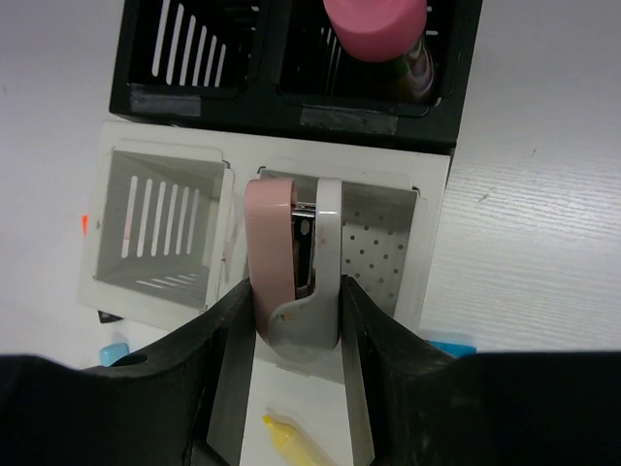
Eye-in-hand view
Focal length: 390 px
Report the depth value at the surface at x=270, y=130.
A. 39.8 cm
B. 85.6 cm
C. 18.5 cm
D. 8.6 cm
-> C
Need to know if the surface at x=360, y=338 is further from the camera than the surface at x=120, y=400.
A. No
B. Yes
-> B
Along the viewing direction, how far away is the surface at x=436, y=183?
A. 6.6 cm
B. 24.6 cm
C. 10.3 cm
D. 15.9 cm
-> D
